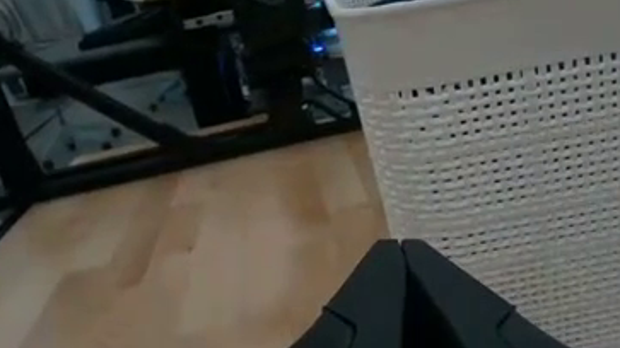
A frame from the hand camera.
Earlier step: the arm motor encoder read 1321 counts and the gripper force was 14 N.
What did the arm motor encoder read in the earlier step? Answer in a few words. 1321 counts
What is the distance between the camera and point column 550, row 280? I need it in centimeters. 19.8 cm
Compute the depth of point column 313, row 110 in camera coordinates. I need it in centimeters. 75.0 cm
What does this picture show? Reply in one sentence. A dark gripper points at a white woven-look basket on a light wood surface, with black metal framework in the background.
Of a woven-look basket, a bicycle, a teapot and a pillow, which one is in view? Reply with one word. Basket
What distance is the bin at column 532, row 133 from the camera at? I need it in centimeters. 17.5 cm
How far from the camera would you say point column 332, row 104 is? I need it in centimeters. 75.7 cm
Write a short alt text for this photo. Gripper beside a white woven-look basket
